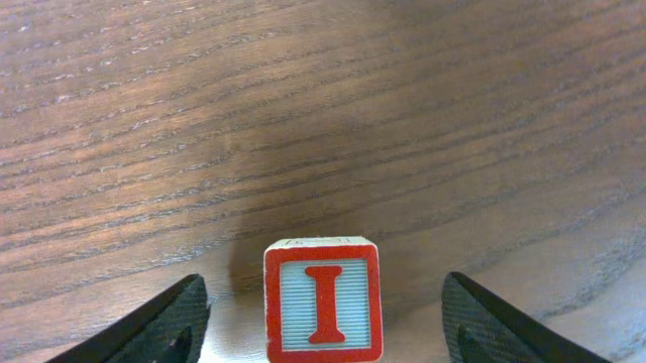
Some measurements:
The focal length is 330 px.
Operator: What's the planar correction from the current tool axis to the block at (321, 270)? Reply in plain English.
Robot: To point right at the block, I need to shift 1 millimetre to the right and 16 millimetres up.
